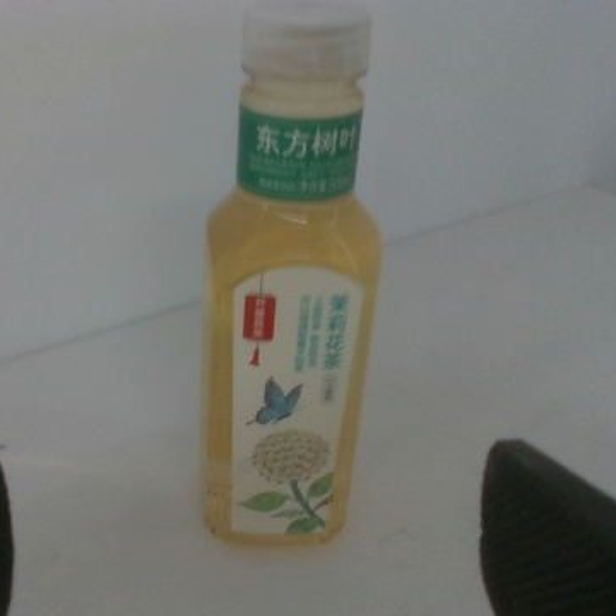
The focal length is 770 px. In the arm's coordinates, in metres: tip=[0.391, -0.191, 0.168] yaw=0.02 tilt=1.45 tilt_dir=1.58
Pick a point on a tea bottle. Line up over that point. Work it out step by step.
Tea bottle: pixel (288, 298)
Where the gripper would land: below the picture
Gap right in the picture ≈ 0.022 m
Gap up in the picture ≈ 0.135 m
Picture right, in the arm's axes = (cos(yaw), sin(yaw)) = (cos(0.02), sin(0.02)) = (1.000, 0.020)
Picture up, in the arm's axes = (-sin(yaw), cos(yaw)) = (-0.020, 1.000)
Move = gap right * picture right + gap up * picture up = 0.022 * (1.000, 0.020) + 0.135 * (-0.020, 1.000) = (0.019, 0.135) m
Goal = tip + move = (0.391, -0.191) + (0.019, 0.135) = (0.410, -0.056) m
Distance to move = sqrt(0.019^2 + 0.135^2) = 0.136 m
Lined up already (within 0.02 m)? 0.136 >= 0.02, so no
